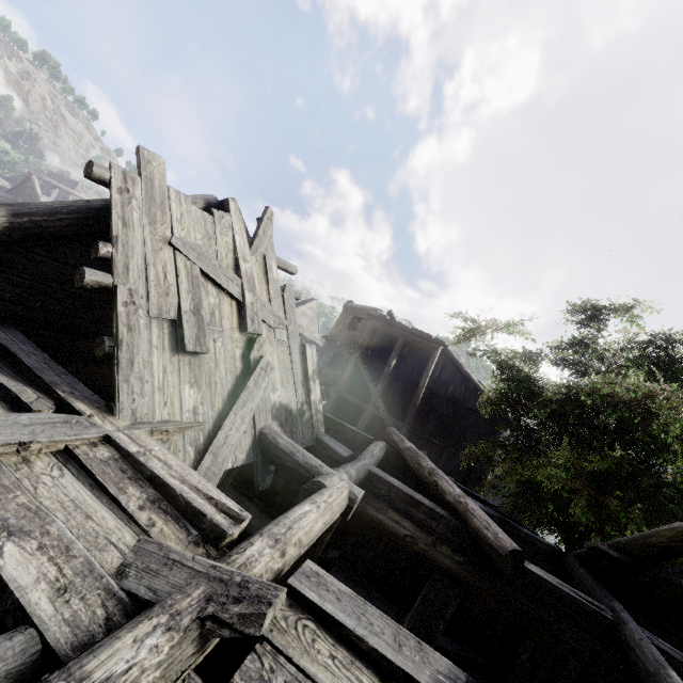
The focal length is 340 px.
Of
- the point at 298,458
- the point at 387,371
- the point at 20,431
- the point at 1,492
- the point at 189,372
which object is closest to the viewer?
the point at 1,492

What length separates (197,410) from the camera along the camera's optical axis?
4469mm

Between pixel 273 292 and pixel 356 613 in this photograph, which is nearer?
pixel 356 613

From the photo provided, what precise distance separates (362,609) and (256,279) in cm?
516

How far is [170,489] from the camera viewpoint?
2895 millimetres

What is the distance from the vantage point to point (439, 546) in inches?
228

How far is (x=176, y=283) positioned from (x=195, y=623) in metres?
3.92

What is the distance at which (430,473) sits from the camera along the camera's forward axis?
284 inches

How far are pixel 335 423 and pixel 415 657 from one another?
22.4 ft

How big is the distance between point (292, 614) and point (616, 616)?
19.9 feet

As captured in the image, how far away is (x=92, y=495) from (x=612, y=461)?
9.85 m

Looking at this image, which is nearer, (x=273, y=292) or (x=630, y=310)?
(x=273, y=292)

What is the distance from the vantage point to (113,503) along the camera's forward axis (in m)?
2.65

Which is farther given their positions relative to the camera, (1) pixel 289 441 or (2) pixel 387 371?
(2) pixel 387 371

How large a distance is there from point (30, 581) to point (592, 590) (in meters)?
8.15

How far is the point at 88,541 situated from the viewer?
7.25ft

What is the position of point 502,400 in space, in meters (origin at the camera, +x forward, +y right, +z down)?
(15.09, 7.10, 2.62)

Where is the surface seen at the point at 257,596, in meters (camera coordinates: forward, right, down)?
(1.99, -0.49, 1.48)

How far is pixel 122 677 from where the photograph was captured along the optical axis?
1401mm

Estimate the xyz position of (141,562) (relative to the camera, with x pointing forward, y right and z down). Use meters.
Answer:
(2.19, -1.29, 1.42)

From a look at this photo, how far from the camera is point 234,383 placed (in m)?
5.14

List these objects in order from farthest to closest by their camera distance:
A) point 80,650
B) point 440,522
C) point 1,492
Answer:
1. point 440,522
2. point 1,492
3. point 80,650

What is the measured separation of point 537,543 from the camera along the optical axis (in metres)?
7.49
